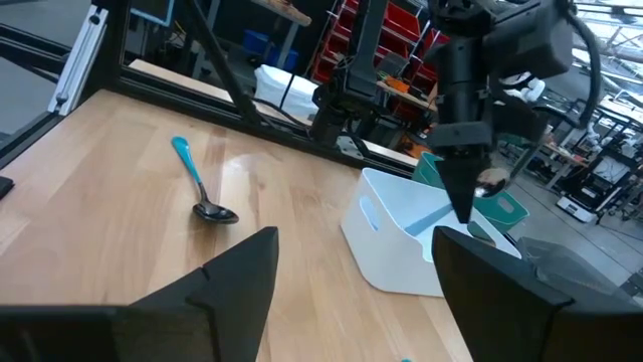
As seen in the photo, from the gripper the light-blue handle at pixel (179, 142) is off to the left.
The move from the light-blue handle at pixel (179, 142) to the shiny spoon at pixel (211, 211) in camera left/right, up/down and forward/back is 3 inches to the right, 3 inches down and 4 inches back.
